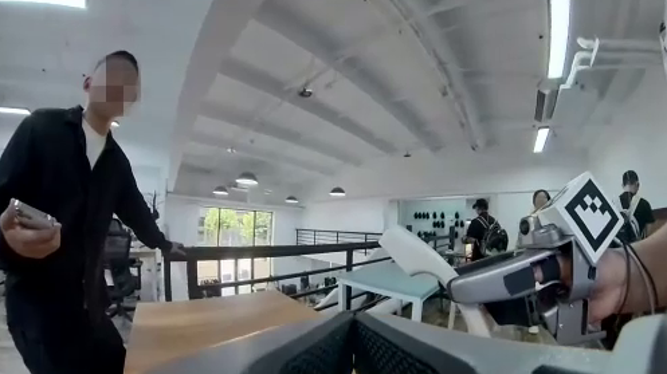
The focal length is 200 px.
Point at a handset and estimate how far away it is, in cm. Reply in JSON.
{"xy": [420, 254], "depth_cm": 19.7}
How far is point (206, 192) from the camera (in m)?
5.712
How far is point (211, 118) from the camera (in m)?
3.650
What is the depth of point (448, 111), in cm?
364.1
